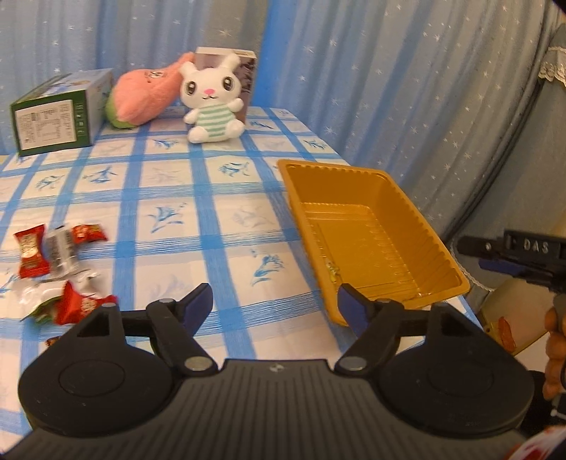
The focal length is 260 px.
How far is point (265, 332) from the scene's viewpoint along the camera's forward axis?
10.38 inches

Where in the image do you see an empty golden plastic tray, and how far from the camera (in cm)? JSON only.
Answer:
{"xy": [368, 233], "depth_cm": 42.2}

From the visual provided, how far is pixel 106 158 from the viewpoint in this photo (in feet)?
1.379

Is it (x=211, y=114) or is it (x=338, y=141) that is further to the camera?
(x=338, y=141)

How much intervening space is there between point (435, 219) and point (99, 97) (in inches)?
56.17

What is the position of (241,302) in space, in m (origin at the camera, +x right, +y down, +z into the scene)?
(-0.039, 0.087, 0.285)

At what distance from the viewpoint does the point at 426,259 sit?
1.139ft

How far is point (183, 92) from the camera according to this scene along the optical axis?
0.470 m

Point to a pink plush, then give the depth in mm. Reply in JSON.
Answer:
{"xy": [145, 95], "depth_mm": 475}

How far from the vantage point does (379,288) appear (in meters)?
0.341

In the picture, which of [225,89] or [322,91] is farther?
[322,91]

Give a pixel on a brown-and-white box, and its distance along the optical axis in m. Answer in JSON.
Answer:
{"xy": [244, 67], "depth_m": 0.509}

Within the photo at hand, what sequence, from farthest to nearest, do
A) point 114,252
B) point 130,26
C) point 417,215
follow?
point 130,26 → point 417,215 → point 114,252

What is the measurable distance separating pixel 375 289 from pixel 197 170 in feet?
1.141

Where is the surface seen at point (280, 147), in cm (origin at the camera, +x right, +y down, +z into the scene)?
(0.9, -17.3, 57.7)

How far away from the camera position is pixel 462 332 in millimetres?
68

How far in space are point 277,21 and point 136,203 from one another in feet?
2.211

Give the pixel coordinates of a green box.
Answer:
[59, 113]

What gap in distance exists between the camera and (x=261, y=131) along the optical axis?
625 millimetres

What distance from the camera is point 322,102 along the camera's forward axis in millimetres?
793

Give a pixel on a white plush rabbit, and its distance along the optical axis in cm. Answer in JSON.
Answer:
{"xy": [212, 103], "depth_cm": 47.5}

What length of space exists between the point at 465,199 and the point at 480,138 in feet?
1.022
